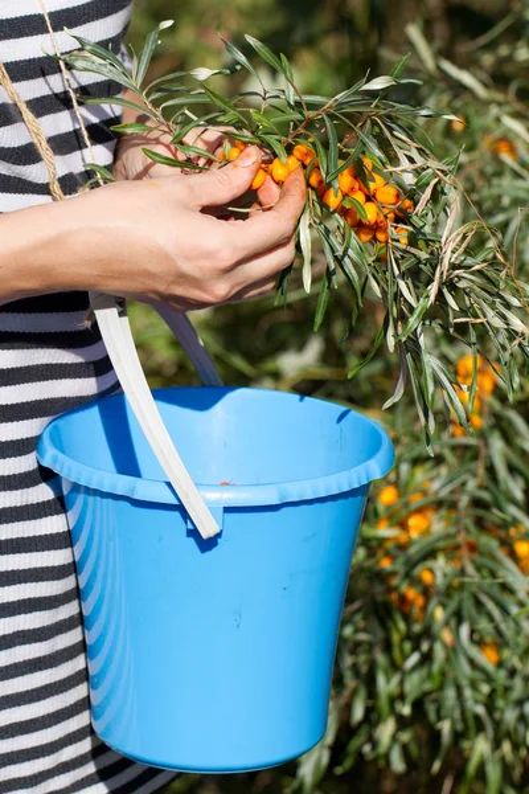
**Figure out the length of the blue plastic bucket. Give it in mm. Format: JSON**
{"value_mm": 247}

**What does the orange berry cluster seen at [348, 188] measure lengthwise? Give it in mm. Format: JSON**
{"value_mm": 126}

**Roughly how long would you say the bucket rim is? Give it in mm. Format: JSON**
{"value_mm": 213}

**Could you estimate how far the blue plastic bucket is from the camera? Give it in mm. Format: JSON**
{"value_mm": 955}

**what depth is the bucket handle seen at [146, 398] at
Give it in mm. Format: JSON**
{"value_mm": 933}

